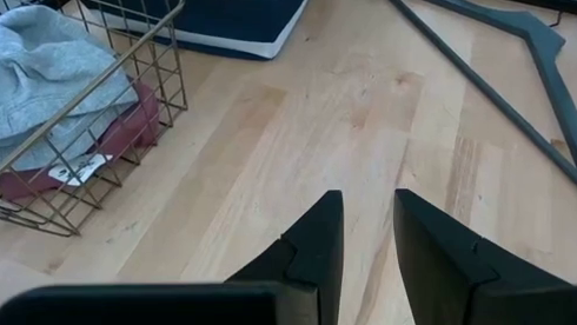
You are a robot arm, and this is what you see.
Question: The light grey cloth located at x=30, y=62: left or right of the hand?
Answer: left

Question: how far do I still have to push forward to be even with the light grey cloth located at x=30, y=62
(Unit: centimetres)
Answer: 19.8 centimetres

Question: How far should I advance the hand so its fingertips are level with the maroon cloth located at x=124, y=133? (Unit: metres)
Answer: 0.224 metres

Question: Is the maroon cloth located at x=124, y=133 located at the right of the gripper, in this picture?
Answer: no

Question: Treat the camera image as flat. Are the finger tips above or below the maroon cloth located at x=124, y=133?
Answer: below

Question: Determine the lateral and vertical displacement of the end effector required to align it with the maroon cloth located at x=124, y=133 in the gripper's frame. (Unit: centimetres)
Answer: 19.6 centimetres left and 5.9 centimetres down

